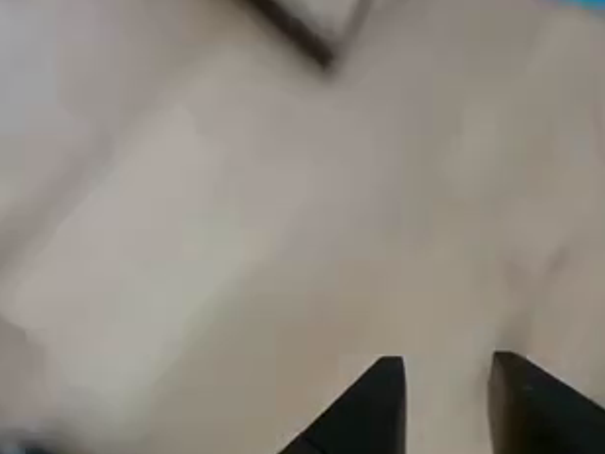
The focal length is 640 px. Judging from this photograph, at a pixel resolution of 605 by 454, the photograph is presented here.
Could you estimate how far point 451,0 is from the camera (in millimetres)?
397

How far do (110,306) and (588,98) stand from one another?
12.61 inches

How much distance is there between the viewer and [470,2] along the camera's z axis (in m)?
0.40

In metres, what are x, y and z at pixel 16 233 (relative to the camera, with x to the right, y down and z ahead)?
(-0.149, 0.004, 0.352)

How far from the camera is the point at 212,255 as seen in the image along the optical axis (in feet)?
1.19

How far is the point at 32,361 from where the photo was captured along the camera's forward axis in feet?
1.14

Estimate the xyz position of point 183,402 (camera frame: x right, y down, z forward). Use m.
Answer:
(-0.065, 0.097, 0.353)

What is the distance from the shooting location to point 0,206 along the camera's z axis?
0.35 metres

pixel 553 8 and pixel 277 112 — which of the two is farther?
pixel 553 8

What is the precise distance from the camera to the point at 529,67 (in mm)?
400

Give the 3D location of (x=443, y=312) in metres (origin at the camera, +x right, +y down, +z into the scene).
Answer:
(0.086, 0.052, 0.376)

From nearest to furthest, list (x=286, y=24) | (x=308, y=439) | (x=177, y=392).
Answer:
(x=308, y=439)
(x=177, y=392)
(x=286, y=24)

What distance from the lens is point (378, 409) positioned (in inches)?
3.09

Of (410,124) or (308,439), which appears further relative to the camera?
(410,124)

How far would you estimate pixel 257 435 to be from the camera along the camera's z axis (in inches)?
13.99

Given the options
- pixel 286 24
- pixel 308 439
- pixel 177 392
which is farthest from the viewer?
pixel 286 24

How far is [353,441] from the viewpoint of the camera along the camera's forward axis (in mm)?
70

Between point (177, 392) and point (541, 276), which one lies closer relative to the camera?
point (177, 392)

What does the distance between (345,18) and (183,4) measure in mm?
98

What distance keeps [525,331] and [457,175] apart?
10.7cm

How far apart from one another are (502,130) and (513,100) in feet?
0.07

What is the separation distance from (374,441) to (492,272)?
13.05 inches

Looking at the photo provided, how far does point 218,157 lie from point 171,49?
0.07m
